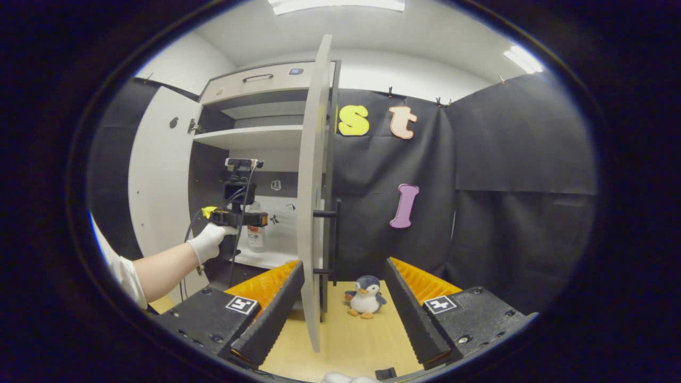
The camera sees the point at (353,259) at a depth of 1.017m.
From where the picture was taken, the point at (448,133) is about 0.883m away.
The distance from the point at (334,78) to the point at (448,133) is 0.876m.
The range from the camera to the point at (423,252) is 0.981m.
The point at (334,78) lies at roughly 0.393m from the camera.
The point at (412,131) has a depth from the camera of 0.928m.
